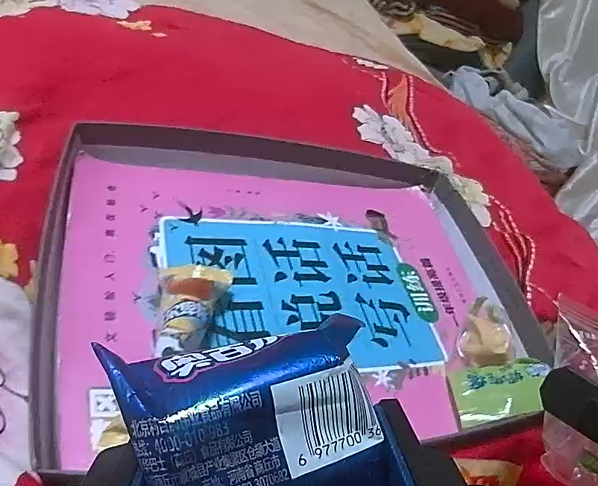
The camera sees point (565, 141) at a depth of 53 in.
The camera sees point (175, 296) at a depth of 8 in.
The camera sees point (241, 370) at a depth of 4 in.
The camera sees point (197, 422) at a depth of 3 in.
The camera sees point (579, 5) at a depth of 56 in.
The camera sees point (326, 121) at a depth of 18 in.
